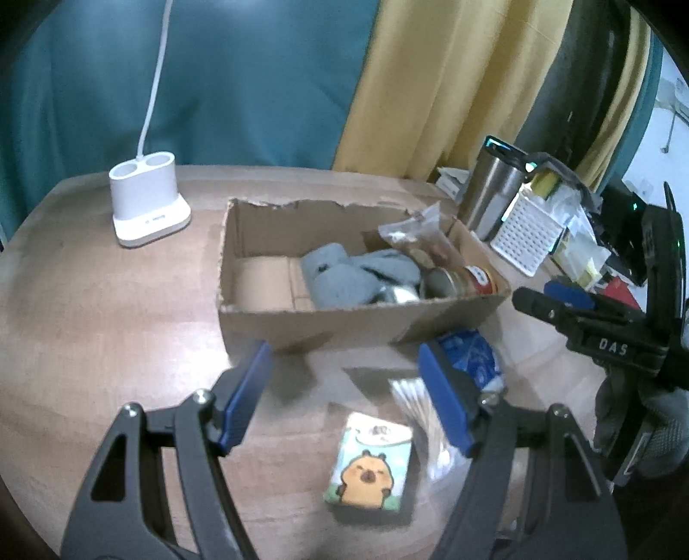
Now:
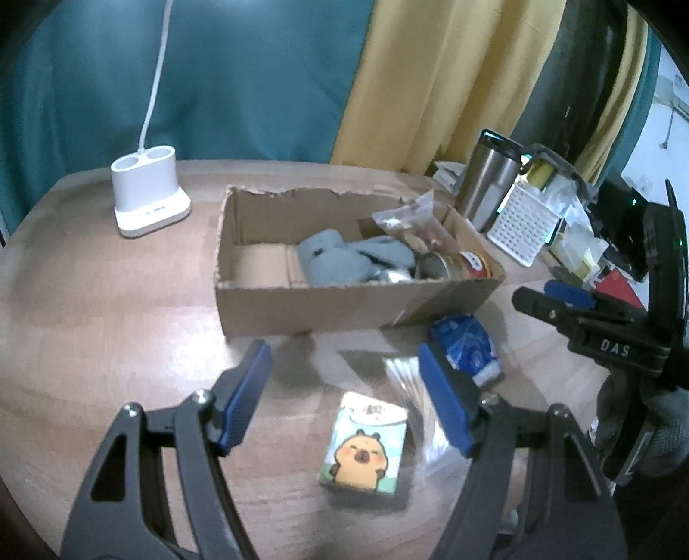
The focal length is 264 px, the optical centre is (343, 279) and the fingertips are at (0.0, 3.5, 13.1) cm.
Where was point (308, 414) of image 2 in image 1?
[313, 433]
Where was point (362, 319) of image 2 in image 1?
[367, 337]
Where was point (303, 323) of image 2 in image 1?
[308, 341]
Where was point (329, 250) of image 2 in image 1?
[334, 266]
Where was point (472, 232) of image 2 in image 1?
[477, 245]
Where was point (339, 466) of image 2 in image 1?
[346, 487]
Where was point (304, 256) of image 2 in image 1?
[308, 270]
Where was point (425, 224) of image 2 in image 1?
[431, 237]
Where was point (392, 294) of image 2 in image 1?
[398, 312]
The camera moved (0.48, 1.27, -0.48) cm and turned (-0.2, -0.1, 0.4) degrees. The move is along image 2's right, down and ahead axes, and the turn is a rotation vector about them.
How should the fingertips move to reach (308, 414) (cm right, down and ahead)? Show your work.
Same point in image 1: (313, 433)
Lens distortion: too large to triangulate
Depth by eye ≈ 16.5 cm
Right of the camera ≈ -2.4 cm
Down from the camera ≈ 9.3 cm
Offset = (right, down, depth) - fingertips = (-2.4, 9.3, 16.5) - (0.0, 3.5, 13.1) = (-2.4, 5.8, 3.4) cm
Between the fingers? no
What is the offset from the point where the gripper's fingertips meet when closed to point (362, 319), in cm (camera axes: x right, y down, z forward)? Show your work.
Same point in image 1: (367, 337)
Lens distortion: small
Without the rotation = (367, 337) rotated by (0.2, 0.1, -0.4) degrees = (368, 336)
Parallax in y = 336 - 319 = 17 px
Pixels from centre = 336 - 279 = 57 px
Depth = (focal length × move down - pixels from centre × move ahead) / parallax = (264 × 1.27 - 57 × (-0.48)) / 17 = (335.28 - (-27.36)) / 17 = 362.64 / 17 = 21.3 cm
Right of the camera = (x - centre x) × depth / focal length = (362 - 343) × 21.3 / 264 = 1.5 cm
Down from the camera = (y - centre y) × depth / focal length = (319 - 279) × 21.3 / 264 = 3.2 cm
Offset = (right, down, depth) - fingertips = (1.5, 3.2, 21.3) - (0.0, 3.5, 13.1) = (1.5, -0.3, 8.2) cm
Between the fingers? no
